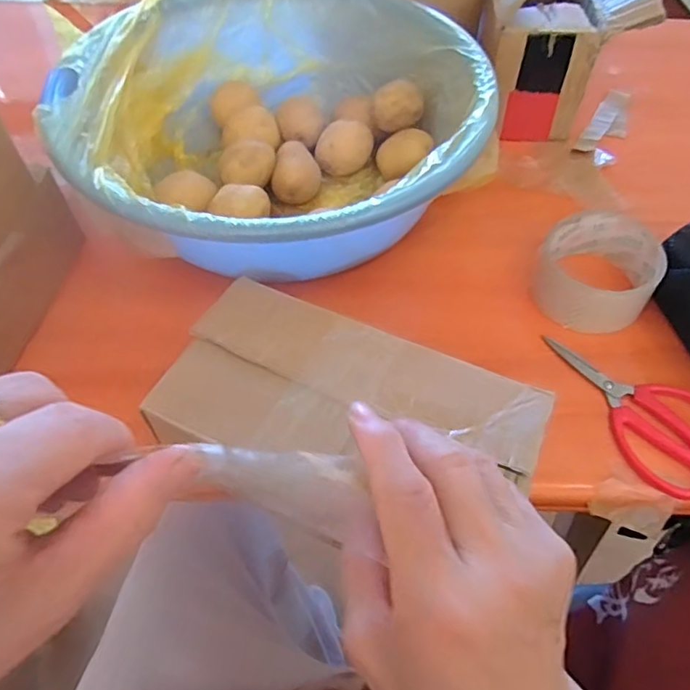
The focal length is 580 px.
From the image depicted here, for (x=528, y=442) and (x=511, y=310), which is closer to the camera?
(x=528, y=442)

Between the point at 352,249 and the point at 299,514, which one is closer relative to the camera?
the point at 299,514

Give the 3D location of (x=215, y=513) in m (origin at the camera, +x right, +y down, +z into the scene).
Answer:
(-0.112, 0.146, 0.515)

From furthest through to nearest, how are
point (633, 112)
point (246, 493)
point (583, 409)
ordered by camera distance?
point (633, 112) > point (583, 409) > point (246, 493)

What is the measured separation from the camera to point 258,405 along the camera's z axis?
0.32 m

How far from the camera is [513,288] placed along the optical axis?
46.3 centimetres

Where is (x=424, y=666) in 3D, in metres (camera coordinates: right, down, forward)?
(0.025, 0.100, 0.183)

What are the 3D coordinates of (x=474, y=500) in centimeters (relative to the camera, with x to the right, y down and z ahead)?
(4.4, 5.3, 19.8)

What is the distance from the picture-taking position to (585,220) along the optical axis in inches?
17.57

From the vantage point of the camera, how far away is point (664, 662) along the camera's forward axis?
39.5 cm

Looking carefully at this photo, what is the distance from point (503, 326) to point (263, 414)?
0.22m

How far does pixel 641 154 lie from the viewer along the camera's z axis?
0.54 meters

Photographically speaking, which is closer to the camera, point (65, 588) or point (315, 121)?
point (65, 588)

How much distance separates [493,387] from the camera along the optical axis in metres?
0.33

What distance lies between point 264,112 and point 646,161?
1.187 feet

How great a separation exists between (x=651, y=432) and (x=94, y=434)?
13.84 inches

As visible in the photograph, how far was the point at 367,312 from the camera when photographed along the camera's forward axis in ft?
1.45

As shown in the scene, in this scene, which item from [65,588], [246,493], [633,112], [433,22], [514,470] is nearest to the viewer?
[65,588]

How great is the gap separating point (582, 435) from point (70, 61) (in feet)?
1.54

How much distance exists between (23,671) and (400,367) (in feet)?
2.17

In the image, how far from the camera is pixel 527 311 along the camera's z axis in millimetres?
449

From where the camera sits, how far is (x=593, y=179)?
1.731 ft

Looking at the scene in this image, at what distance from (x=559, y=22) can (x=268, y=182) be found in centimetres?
29.2
